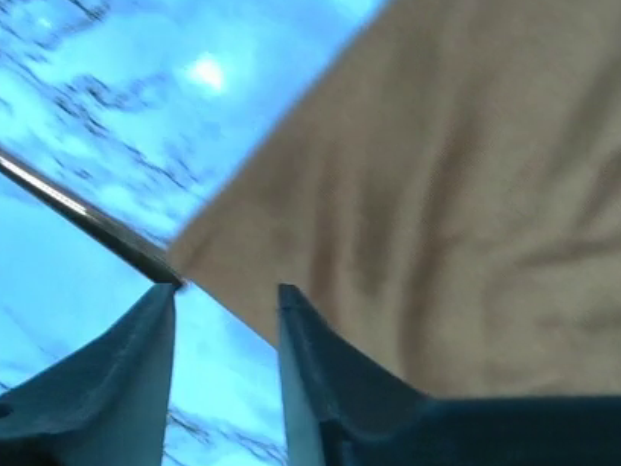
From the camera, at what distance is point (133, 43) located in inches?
6.50

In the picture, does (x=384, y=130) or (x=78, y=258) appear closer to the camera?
(x=384, y=130)

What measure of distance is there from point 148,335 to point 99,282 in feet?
0.357

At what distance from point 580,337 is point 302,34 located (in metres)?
0.130

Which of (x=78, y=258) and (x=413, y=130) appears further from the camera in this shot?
(x=78, y=258)

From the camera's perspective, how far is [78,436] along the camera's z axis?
62mm

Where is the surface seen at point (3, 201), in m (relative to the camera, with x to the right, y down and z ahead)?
(-0.104, -0.011, 0.193)

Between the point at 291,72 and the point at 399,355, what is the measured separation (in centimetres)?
10.3

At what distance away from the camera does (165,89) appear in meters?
0.171

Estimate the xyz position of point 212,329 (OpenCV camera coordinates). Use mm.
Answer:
(-35, 34, 211)

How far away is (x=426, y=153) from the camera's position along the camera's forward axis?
17.5cm

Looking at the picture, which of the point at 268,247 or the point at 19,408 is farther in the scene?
the point at 268,247

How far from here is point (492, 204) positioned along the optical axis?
0.594 ft

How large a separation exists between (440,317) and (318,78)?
0.289ft

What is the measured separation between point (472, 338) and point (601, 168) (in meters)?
0.067

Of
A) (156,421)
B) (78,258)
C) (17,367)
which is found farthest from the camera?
(17,367)

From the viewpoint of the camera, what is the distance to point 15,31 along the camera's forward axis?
0.165 meters

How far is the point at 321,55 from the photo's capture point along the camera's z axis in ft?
0.537

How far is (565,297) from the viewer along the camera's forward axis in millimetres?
194

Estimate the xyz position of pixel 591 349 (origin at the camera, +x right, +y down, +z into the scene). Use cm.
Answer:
(9.0, 3.8, 20.3)

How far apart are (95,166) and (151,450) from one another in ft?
0.355

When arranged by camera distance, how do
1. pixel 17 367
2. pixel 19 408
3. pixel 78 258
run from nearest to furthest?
pixel 19 408
pixel 78 258
pixel 17 367

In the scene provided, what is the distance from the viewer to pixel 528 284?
0.632 ft
